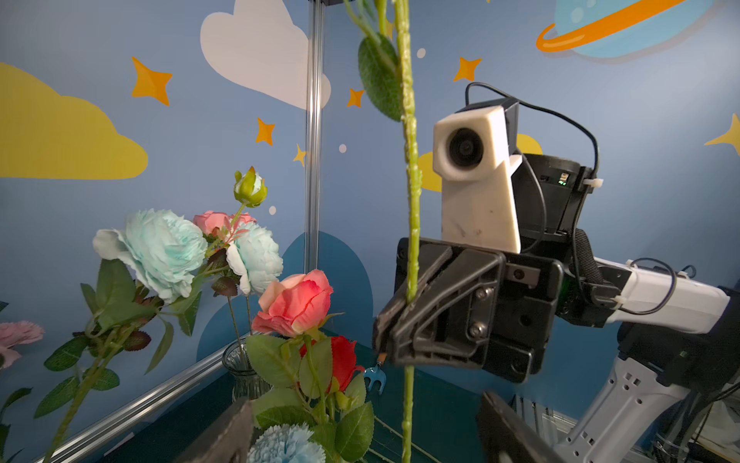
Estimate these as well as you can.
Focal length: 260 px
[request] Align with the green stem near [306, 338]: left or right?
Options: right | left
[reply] left
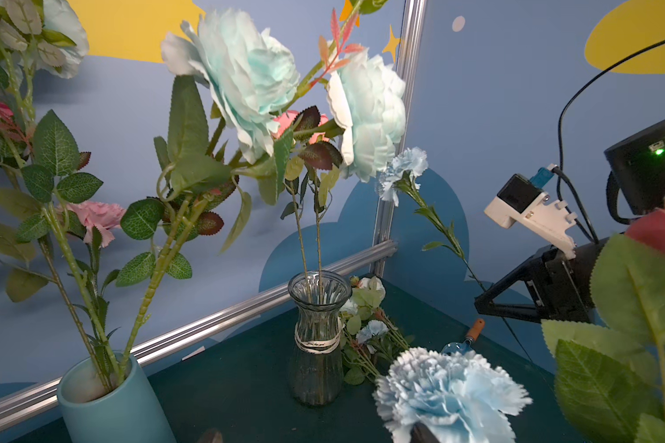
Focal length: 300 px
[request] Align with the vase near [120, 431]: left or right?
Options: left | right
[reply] left
